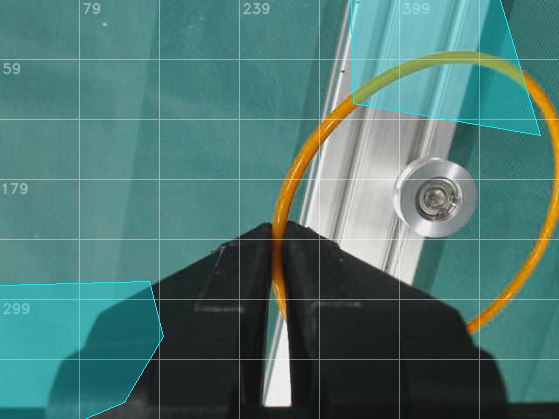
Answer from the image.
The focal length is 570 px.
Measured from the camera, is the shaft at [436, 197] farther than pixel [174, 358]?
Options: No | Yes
Yes
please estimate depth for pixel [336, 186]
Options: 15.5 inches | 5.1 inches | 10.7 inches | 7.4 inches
10.7 inches
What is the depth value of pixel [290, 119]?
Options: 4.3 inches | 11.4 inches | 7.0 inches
11.4 inches
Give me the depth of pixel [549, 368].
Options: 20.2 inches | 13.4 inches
13.4 inches
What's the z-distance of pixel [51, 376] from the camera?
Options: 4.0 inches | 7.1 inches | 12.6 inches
12.6 inches
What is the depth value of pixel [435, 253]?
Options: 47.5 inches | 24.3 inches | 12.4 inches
12.4 inches
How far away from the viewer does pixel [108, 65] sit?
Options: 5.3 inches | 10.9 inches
10.9 inches
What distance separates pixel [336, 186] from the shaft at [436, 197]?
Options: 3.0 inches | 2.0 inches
2.0 inches
